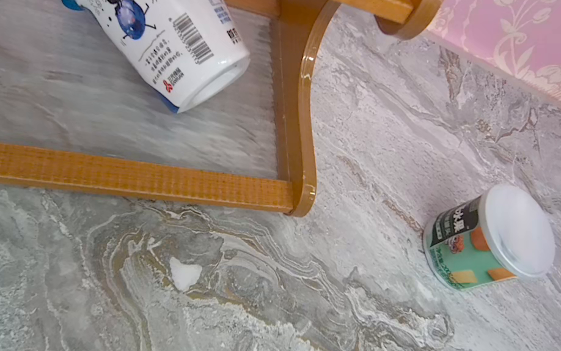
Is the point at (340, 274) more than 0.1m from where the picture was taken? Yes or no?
yes
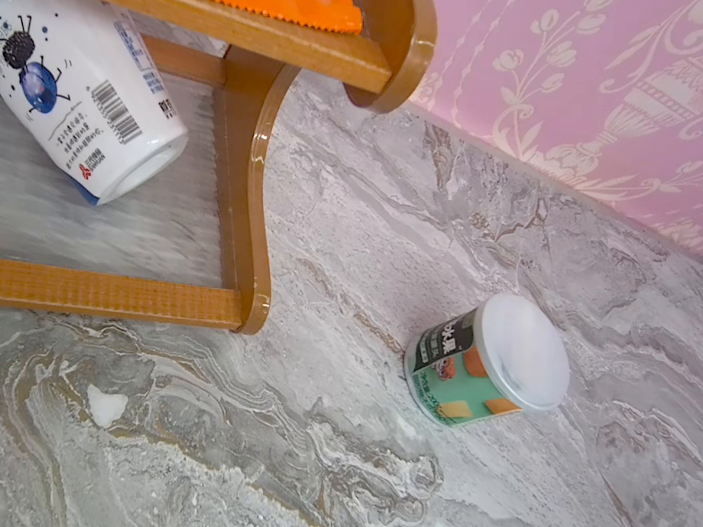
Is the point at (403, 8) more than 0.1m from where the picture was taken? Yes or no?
yes
